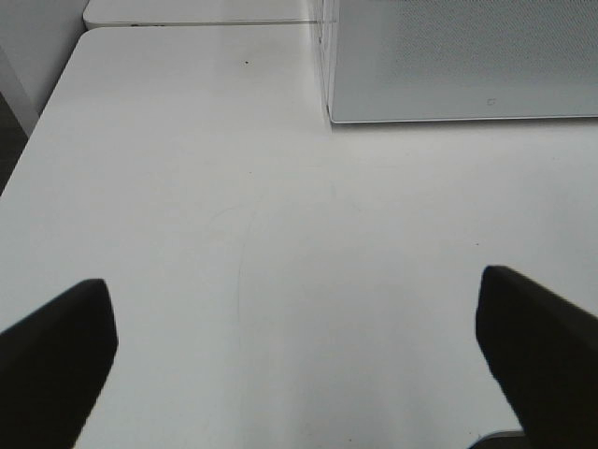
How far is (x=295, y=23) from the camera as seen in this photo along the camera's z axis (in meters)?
0.702

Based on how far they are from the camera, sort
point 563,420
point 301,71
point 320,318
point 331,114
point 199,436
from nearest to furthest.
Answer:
point 563,420 < point 199,436 < point 320,318 < point 331,114 < point 301,71

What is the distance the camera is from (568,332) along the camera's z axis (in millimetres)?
87

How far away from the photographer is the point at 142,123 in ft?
1.817

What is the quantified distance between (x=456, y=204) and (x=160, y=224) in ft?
0.978

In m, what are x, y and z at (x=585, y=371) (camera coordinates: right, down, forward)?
(0.051, 0.029, 0.082)

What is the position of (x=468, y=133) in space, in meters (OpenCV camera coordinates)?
(0.200, -0.083, 0.542)

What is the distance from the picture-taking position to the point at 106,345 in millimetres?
116

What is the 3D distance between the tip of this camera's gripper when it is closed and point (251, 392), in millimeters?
257

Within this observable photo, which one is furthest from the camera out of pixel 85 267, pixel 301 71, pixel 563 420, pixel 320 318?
pixel 301 71

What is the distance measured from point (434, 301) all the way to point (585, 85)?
0.308m

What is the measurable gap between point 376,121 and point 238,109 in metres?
0.169

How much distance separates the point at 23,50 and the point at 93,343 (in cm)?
56.4

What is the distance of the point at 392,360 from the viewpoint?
0.367 m

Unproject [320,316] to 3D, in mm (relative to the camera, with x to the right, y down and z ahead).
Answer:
(19, 95, 391)

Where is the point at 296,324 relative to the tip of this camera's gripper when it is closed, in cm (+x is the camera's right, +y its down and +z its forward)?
(0.0, 6.9, 26.6)

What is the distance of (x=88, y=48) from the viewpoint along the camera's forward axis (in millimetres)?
658

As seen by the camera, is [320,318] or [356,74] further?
[356,74]

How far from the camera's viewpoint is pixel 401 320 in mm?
389

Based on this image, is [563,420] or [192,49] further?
[192,49]

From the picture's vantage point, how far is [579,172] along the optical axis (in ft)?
1.645

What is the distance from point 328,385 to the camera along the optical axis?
35.4cm

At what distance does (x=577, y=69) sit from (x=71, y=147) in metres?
0.558

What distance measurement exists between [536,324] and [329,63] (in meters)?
0.443

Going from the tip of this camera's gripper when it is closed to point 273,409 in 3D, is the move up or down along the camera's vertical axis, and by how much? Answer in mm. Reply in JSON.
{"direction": "down", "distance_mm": 120}

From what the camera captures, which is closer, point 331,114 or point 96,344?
point 96,344

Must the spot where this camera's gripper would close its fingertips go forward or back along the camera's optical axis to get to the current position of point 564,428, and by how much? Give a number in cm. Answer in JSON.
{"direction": "back", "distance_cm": 3.2}
